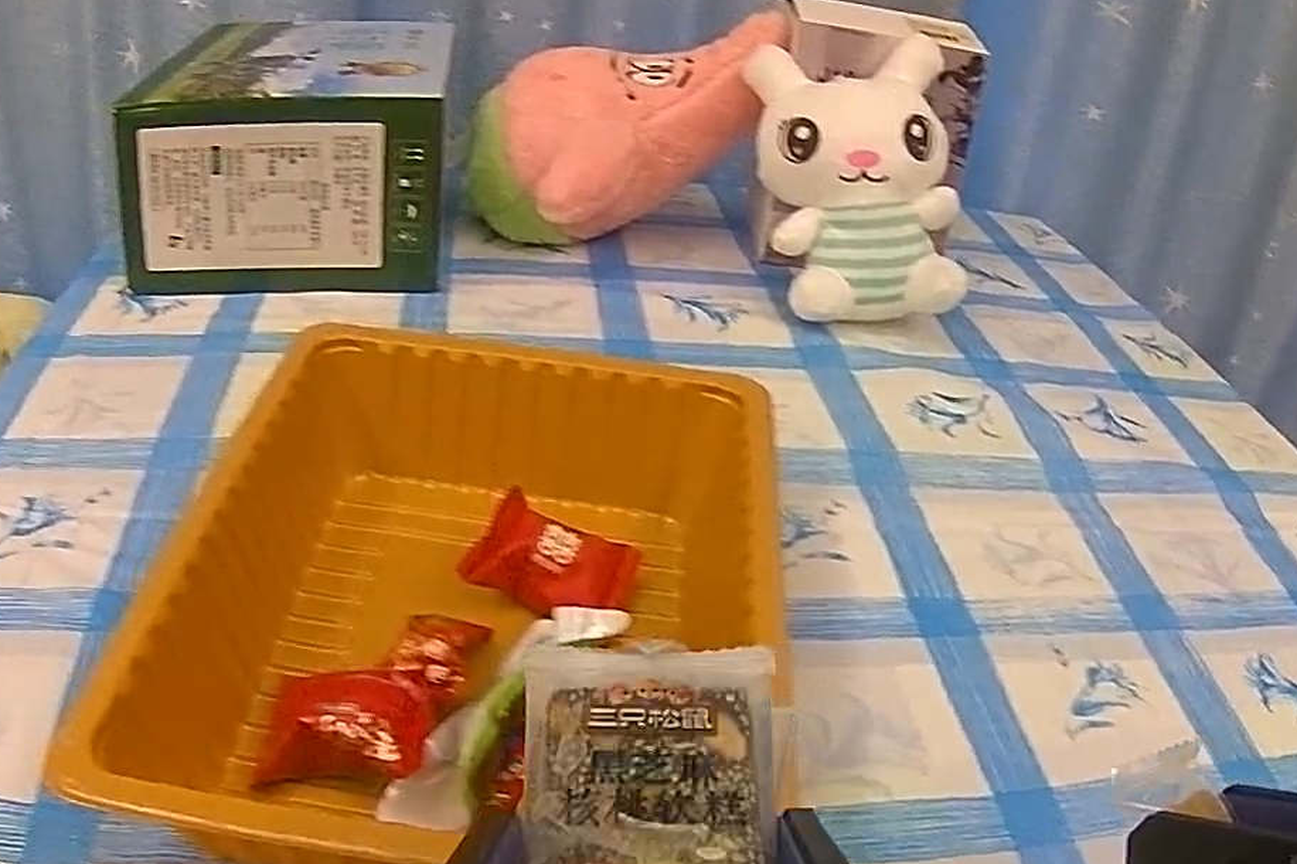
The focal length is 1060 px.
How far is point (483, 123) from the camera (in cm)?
68.0
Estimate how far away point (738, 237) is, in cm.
75.5
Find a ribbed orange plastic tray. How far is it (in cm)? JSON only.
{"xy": [378, 448], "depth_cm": 48.0}
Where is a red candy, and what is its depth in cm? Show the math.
Position in the image: (527, 557)
Edge pixels: (487, 531), (624, 603)
Apparent size = sqrt((624 - 487)^2 + (603 - 531)^2) = 155 px
Real size ≈ 6.2 cm
Distance from the camera = focal length * real size / apparent size = 1060 * 6.2 / 155 = 42.4 cm
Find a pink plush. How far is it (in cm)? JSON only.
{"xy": [582, 142], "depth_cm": 64.2}
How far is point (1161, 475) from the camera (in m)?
0.580
